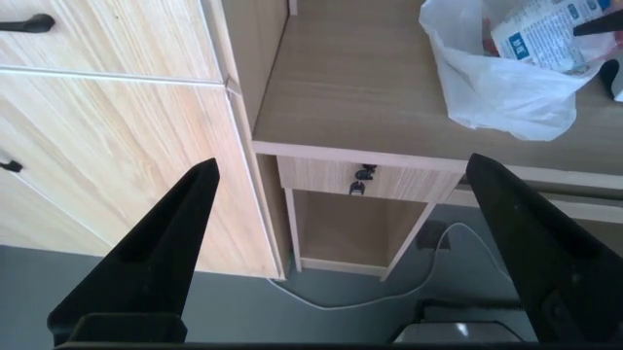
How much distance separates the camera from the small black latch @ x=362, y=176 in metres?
0.467 meters
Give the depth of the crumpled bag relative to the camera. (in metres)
0.391 meters
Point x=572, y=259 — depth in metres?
0.078 meters
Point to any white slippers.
I don't see any white slippers in this image.
